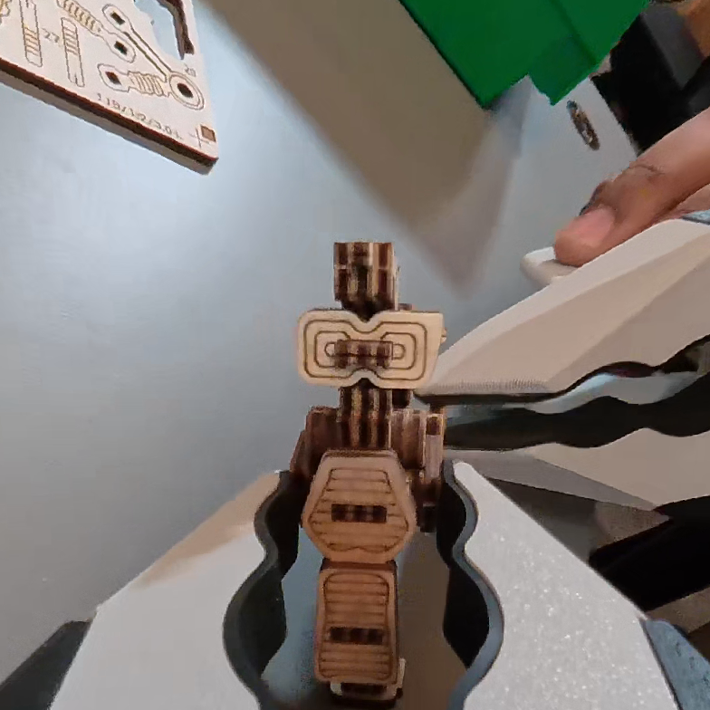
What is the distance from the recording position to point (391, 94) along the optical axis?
326 millimetres

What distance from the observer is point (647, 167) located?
19.2 cm

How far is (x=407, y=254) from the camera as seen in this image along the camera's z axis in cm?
27.4

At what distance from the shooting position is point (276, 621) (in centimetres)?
10.3

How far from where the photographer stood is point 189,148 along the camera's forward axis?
0.214m

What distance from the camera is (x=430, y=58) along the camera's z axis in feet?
1.219

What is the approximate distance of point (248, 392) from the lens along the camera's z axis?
18.6 centimetres
